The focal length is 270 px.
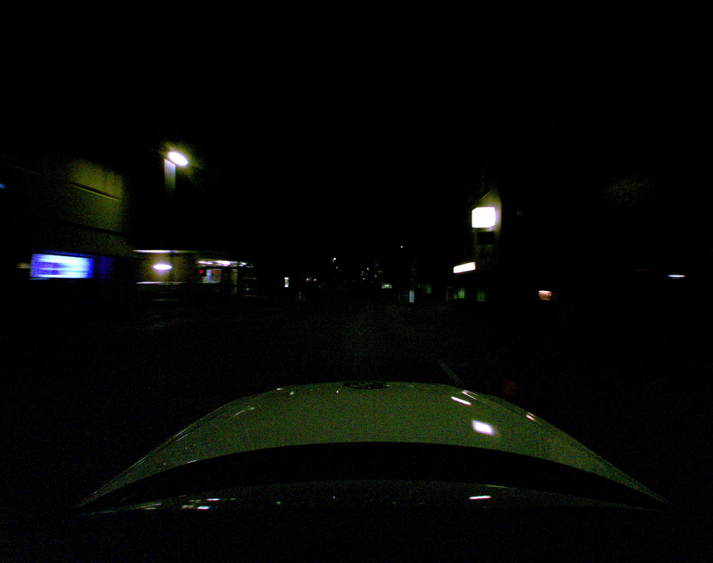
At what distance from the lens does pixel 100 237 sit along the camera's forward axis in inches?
356

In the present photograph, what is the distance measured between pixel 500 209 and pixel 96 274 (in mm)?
16021

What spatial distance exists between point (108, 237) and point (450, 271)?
17.7 metres

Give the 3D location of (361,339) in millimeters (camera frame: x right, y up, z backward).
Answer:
(-5, -1563, -7088)

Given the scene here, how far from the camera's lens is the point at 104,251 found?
28.4ft

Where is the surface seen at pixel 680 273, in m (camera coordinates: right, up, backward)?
(5.66, 0.12, -4.74)

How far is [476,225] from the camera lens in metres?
13.7

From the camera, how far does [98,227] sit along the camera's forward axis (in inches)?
359

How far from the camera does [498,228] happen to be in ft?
36.6

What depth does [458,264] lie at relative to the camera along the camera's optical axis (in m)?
16.8

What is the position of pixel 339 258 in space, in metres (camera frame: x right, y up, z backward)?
(-3.64, 3.45, -43.88)

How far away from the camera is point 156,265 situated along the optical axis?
2014cm

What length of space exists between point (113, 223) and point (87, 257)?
1465 mm

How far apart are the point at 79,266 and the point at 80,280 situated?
1.90 metres

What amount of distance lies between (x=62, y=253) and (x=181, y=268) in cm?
1250

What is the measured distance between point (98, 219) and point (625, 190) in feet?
47.4

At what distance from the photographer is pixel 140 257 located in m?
9.89

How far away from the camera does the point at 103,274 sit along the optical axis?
10067 millimetres
